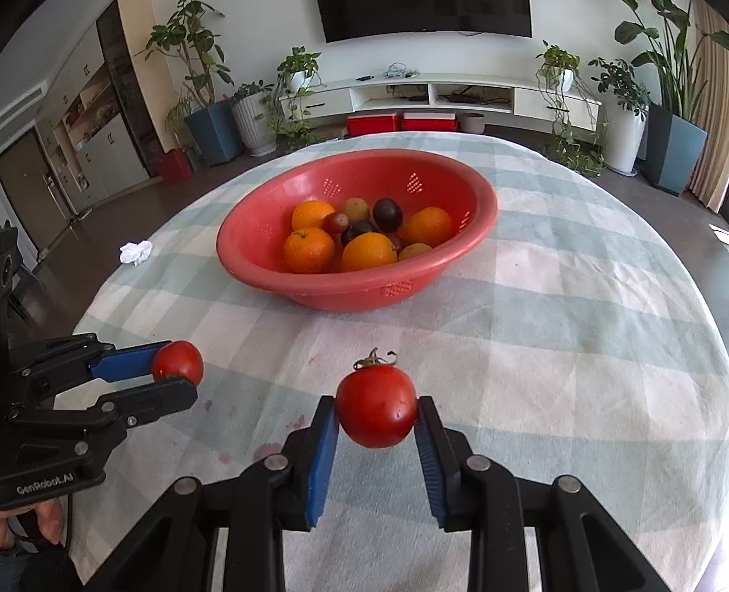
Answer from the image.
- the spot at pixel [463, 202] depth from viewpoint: 22 cm
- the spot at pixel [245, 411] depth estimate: 16 cm
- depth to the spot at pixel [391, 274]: 14 cm
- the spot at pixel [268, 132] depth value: 200 cm
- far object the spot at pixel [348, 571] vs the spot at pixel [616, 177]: the spot at pixel [616, 177]
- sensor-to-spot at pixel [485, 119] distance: 181 cm
